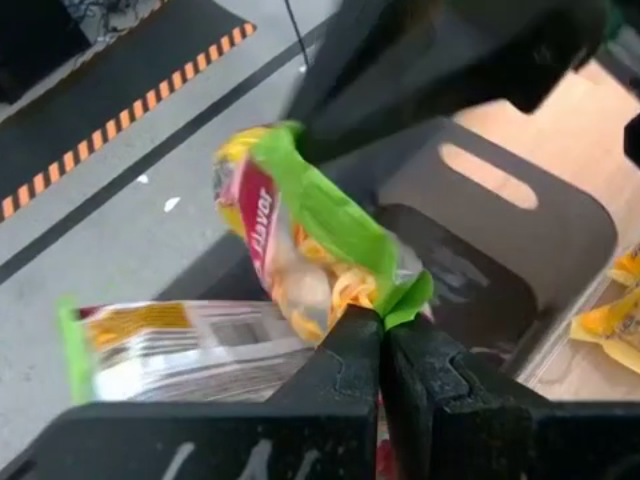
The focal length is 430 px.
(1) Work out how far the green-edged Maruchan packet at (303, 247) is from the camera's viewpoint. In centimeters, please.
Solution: 10.1cm
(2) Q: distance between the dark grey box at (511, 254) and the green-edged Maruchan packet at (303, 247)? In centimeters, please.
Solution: 19.7cm
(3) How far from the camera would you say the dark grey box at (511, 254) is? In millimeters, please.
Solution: 257mm
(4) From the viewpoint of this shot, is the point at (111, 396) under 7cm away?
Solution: no
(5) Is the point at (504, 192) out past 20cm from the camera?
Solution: yes
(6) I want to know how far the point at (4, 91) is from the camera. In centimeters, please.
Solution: 181.0cm
